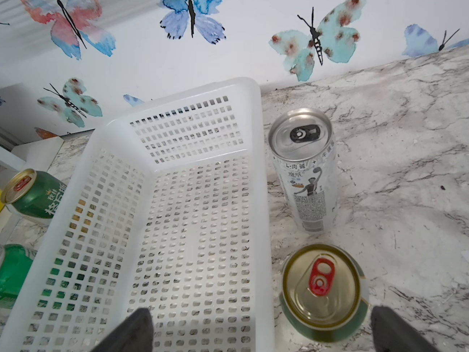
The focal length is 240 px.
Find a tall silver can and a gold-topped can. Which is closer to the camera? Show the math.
Tall silver can: at (301, 133), depth ≈ 20.2 cm
Gold-topped can: at (325, 291), depth ≈ 16.6 cm
Depths: 16.6 < 20.2
Closer: gold-topped can
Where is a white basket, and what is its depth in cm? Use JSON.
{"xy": [157, 237], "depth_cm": 36.2}
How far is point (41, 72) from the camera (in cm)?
49.3
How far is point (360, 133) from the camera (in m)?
0.362
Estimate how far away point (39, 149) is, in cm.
56.7
